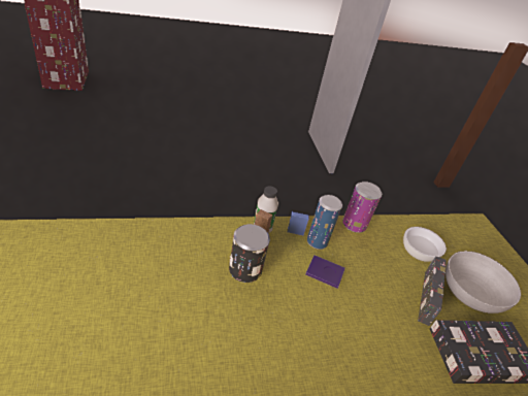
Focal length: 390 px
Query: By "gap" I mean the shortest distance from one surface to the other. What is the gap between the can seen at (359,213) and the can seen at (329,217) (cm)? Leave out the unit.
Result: 7.7
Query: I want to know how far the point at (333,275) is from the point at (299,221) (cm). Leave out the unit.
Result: 15.4
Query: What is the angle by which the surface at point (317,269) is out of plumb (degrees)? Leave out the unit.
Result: 89
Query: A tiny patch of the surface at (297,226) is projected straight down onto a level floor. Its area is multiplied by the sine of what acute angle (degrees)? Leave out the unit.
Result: 0
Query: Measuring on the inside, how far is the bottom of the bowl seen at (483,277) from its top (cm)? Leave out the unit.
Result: 5.7
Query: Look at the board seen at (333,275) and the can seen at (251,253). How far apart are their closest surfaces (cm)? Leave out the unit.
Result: 9.9
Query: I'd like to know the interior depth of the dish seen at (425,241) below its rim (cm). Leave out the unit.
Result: 2.1
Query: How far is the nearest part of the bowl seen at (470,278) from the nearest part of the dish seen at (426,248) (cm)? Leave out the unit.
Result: 2.9
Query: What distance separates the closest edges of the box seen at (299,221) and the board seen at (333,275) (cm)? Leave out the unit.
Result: 7.0
